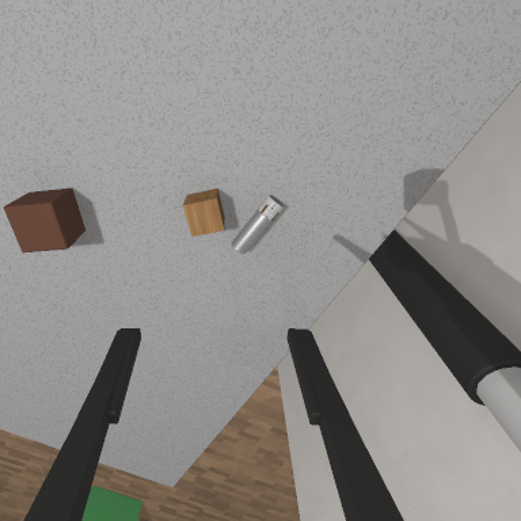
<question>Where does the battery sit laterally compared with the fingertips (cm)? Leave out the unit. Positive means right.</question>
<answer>+4.8</answer>
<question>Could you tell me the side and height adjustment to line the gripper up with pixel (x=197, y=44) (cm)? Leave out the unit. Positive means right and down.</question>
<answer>-1.6, -9.0</answer>
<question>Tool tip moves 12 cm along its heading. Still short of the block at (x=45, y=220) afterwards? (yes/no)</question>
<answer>yes</answer>
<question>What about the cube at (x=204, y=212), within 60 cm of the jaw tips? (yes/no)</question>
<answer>yes</answer>
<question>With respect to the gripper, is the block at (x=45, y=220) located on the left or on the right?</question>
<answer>left</answer>
